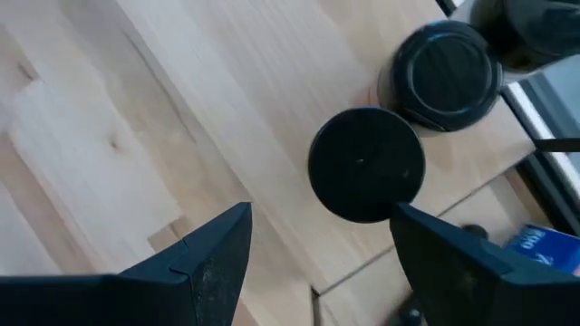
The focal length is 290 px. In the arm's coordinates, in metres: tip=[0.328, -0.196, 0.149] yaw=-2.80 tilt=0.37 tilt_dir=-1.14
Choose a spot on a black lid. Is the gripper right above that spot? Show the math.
Black lid: pixel (367, 155)
Spot straight below the gripper: (323, 213)
Error right in the image ~ 0.016 m
Error up in the image ~ 0.022 m
Image right, in the arm's axes = (cos(yaw), sin(yaw)) = (cos(-2.80), sin(-2.80)) = (-0.942, -0.335)
Image up, in the arm's axes = (-sin(yaw), cos(yaw)) = (0.335, -0.942)
Move = error right * image right + error up * image up = 0.016 * (-0.942, -0.335) + 0.022 * (0.335, -0.942) = (-0.008, -0.026) m
New position = tip + move = (0.328, -0.196) + (-0.008, -0.026) = (0.320, -0.222) m
Length of the move = sqrt((-0.008)**2 + (-0.026)**2) = 0.027 m
Lined up (within 0.02 m)? 0.027 >= 0.02, so no
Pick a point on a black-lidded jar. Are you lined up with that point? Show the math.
Black-lidded jar: pixel (528, 27)
Spot straight below the gripper: (323, 213)
Error right in the image ~ 0.077 m
Error up in the image ~ 0.070 m
Image right, in the arm's axes = (cos(yaw), sin(yaw)) = (cos(-2.80), sin(-2.80)) = (-0.942, -0.335)
Image up, in the arm's axes = (-sin(yaw), cos(yaw)) = (0.335, -0.942)
Move = error right * image right + error up * image up = 0.077 * (-0.942, -0.335) + 0.070 * (0.335, -0.942) = (-0.049, -0.092) m
New position = tip + move = (0.328, -0.196) + (-0.049, -0.092) = (0.279, -0.288) m
Length of the move = sqrt((-0.049)**2 + (-0.092)**2) = 0.104 m
Lined up (within 0.02 m)? 0.104 >= 0.02, so no
